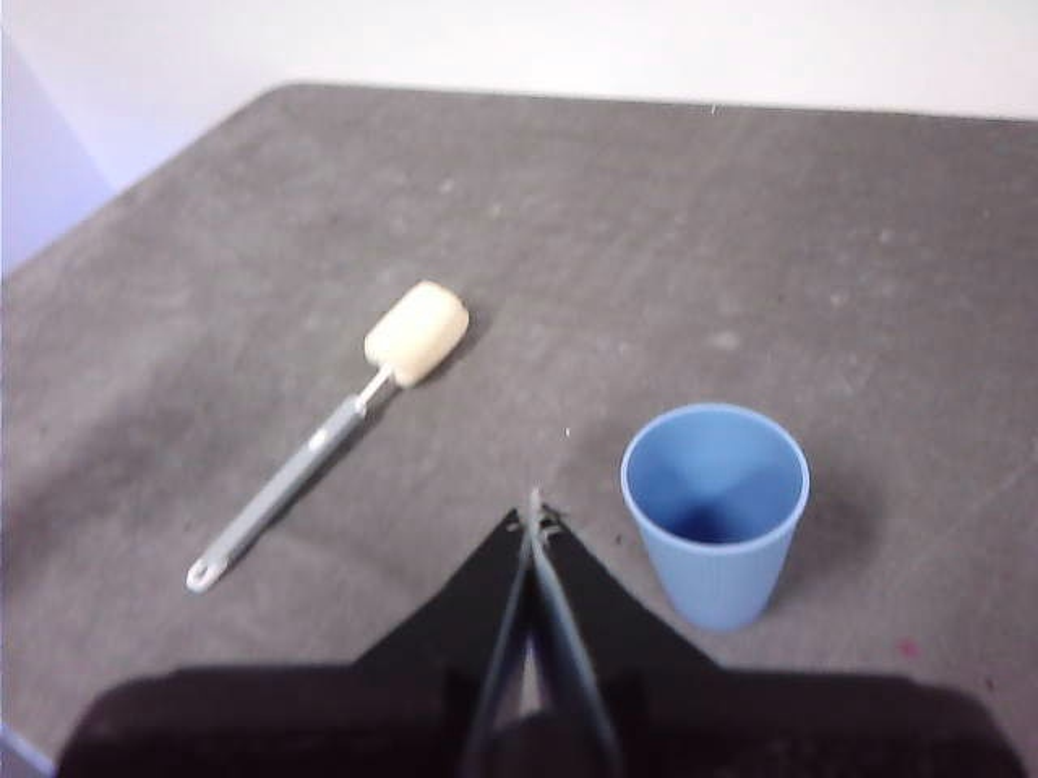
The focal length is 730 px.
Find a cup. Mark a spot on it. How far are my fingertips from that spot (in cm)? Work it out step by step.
Where the fingertips would meet: pixel (531, 527), depth ≈ 13.4 cm
Cup: pixel (716, 482), depth ≈ 38.5 cm
Ahead = object depth - fingertip depth = 38.5 - 13.4 = 25.1 cm
Right of the fingertips ≈ 9.7 cm
Down from the fingertips ≈ 2.4 cm
Distance = √(ahead² + right² + down²) = √(25.1² + 9.7² + 2.4²) = 27.0 cm
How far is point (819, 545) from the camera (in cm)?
41.3
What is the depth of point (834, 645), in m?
0.376
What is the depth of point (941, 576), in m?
0.387
